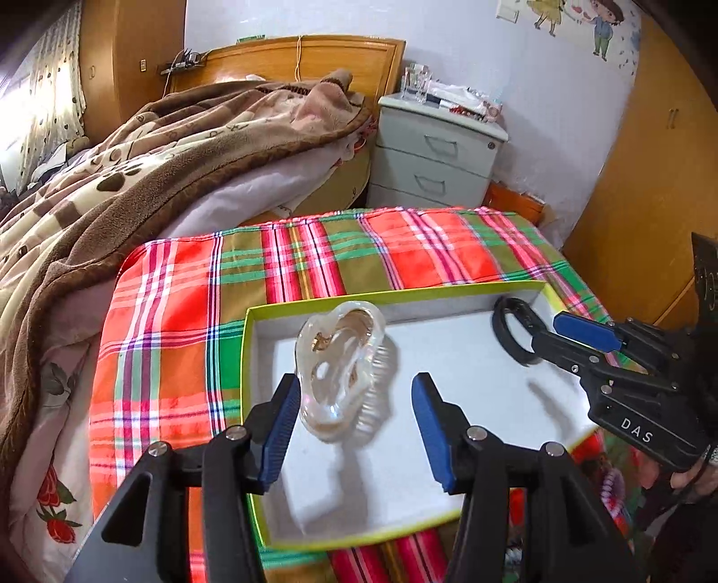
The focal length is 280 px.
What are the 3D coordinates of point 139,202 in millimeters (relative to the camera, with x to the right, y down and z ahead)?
(-325, -159, 298)

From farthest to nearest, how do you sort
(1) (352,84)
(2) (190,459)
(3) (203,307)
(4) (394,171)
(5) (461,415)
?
1. (1) (352,84)
2. (4) (394,171)
3. (3) (203,307)
4. (5) (461,415)
5. (2) (190,459)

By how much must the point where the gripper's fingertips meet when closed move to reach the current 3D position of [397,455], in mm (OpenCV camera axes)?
(26, 57, 22)

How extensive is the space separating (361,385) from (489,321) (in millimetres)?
150

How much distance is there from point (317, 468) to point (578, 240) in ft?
4.776

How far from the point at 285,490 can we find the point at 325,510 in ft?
0.086

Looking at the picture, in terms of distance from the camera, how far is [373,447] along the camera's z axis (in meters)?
0.155

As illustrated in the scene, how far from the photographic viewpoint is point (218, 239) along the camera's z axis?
0.258 metres

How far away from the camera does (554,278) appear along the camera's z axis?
0.290m

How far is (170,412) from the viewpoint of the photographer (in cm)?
14.9

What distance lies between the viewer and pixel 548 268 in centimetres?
30.0

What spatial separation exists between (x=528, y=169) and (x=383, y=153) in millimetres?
747

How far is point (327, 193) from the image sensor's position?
0.670m

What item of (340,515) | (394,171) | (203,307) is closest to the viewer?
(340,515)

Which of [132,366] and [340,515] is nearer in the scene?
[340,515]

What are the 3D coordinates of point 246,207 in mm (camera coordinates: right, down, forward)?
(-185, -171, 422)

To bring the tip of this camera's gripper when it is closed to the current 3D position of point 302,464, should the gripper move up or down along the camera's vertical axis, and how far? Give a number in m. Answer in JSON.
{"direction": "down", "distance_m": 0.059}

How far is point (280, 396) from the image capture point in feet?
0.332

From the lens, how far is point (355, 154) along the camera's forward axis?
74.9 cm

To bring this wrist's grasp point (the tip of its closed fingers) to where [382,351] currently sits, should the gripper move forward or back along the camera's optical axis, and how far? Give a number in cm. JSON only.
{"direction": "forward", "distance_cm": 7.0}

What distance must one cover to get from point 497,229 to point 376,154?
0.605 metres

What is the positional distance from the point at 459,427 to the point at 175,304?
8.85 inches

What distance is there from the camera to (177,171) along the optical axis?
1.129ft

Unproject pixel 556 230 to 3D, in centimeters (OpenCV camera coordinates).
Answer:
(103.6, -39.8, 110.1)

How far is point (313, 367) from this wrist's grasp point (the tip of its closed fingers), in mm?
31

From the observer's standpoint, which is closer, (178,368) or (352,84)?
(178,368)

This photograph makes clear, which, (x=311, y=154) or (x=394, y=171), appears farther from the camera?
(x=394, y=171)
